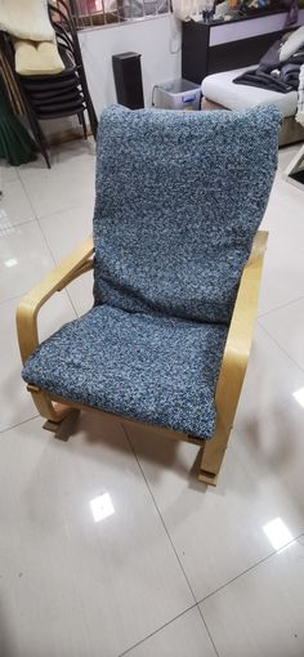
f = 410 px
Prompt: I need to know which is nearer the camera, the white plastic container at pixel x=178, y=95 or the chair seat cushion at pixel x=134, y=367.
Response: chair seat cushion

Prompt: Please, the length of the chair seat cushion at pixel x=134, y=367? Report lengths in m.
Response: 0.514

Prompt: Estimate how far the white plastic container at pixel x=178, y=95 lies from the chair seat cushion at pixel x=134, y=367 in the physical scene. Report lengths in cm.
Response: 274.8

